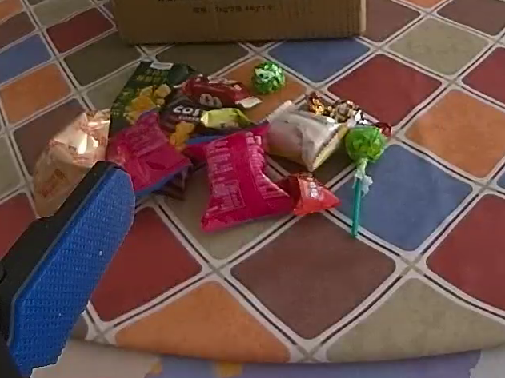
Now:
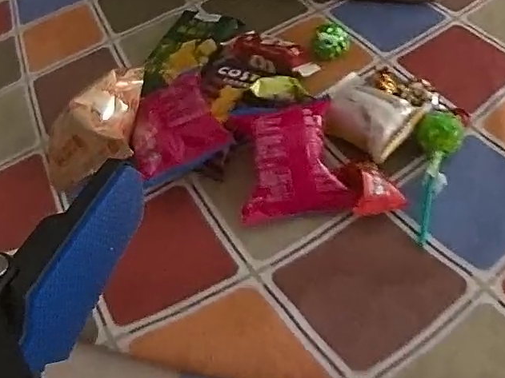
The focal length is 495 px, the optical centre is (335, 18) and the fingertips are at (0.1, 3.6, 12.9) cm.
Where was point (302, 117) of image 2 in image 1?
[245, 139]
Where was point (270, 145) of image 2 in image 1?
[220, 163]
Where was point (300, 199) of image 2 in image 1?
[249, 206]
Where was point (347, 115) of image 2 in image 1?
[284, 135]
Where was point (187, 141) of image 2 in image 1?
[152, 167]
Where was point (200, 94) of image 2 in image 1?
[159, 129]
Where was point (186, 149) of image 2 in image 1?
[152, 173]
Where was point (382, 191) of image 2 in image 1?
[317, 194]
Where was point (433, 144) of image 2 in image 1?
[358, 152]
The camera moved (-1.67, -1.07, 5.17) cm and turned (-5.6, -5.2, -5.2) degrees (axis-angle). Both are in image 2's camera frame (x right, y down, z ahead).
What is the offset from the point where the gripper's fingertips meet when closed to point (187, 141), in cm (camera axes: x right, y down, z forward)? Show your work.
Match in image 1: (152, 167)
Lens distortion: too large to triangulate
Depth ≈ 24.6 cm
Right of the camera ≈ -7.8 cm
Down from the camera ≈ 6.5 cm
From the fingertips = (right, down, depth) - fingertips = (-7.8, 6.5, 24.6) - (0.1, 3.6, 12.9) = (-7.9, 2.9, 11.7) cm
Between the fingers? no
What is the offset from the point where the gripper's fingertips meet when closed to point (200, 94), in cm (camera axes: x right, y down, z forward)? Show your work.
Match in image 1: (159, 129)
Lens distortion: too large to triangulate
Depth ≈ 27.8 cm
Right of the camera ≈ -7.9 cm
Down from the camera ≈ 4.5 cm
From the fingertips = (right, down, depth) - fingertips = (-7.9, 4.5, 27.8) - (0.1, 3.6, 12.9) = (-8.0, 0.9, 14.9) cm
Between the fingers? no
